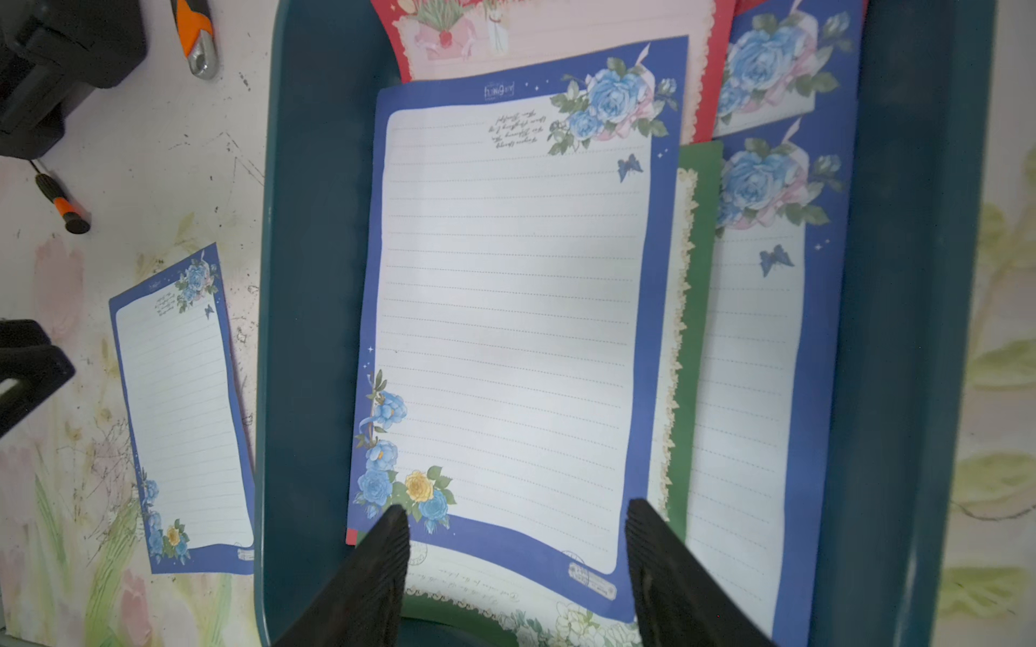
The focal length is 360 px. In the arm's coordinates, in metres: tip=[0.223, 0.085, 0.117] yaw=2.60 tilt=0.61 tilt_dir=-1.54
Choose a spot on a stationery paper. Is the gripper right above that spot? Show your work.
Stationery paper: at (170, 324)
Where the gripper would land: (579, 432)
Error right in the picture ≈ -0.364 m
Error up in the picture ≈ 0.049 m
Picture right, in the arm's axes = (cos(yaw), sin(yaw)) = (cos(2.60), sin(2.60)) = (-0.857, 0.516)
Picture up, in the arm's axes = (-sin(yaw), cos(yaw)) = (-0.516, -0.857)
Move = error right * picture right + error up * picture up = -0.364 * (-0.857, 0.516) + 0.049 * (-0.516, -0.857) = (0.287, -0.230) m
Goal = tip + move = (0.223, 0.085) + (0.287, -0.230) = (0.510, -0.145) m
Distance to move = sqrt(0.287^2 + (-0.230)^2) = 0.368 m
Lined up (within 0.02 m)? 0.368 >= 0.02, so no
